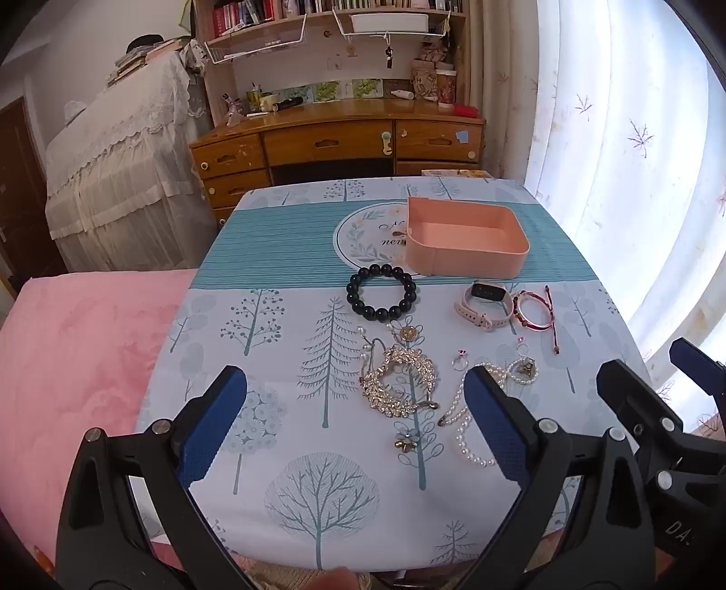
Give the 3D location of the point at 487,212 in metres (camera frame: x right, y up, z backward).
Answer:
(0.215, 0.118, -0.410)

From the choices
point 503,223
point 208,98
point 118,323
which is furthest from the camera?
point 208,98

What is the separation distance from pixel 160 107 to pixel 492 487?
1.52 m

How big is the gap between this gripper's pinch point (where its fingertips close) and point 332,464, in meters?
0.15

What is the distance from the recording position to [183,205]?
104.6 cm

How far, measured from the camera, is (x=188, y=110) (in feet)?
3.01

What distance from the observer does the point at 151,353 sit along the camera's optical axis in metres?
0.44

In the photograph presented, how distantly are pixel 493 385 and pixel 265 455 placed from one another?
8.70 inches

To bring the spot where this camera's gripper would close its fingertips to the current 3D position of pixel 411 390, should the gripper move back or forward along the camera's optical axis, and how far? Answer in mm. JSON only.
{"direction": "forward", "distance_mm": 125}

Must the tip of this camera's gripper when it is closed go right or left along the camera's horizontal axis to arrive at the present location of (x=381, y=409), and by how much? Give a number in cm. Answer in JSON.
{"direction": "right", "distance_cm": 2.4}

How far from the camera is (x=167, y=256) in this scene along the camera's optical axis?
1.19 m

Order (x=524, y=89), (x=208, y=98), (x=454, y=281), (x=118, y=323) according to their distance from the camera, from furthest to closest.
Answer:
(x=208, y=98)
(x=524, y=89)
(x=118, y=323)
(x=454, y=281)

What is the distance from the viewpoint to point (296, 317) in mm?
330

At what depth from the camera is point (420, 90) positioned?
107.4 centimetres

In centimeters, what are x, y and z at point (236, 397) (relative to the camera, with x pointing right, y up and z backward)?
(-4.7, -4.4, -9.7)

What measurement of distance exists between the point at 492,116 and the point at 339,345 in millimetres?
1014

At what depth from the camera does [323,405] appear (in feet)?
0.82

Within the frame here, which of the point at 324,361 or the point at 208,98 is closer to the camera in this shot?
the point at 324,361

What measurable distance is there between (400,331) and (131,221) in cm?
142.8

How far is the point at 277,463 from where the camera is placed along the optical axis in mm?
211

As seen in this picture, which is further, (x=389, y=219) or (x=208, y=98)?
(x=208, y=98)

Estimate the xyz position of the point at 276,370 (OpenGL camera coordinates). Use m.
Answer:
(-0.086, -0.091, -0.281)

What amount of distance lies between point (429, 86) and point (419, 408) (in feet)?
4.37

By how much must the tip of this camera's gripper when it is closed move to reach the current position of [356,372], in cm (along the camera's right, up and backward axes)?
(0.1, -5.4, -14.4)

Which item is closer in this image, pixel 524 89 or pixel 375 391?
pixel 375 391

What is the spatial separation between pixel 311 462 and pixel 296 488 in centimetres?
2.9

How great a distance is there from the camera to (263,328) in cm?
32.2
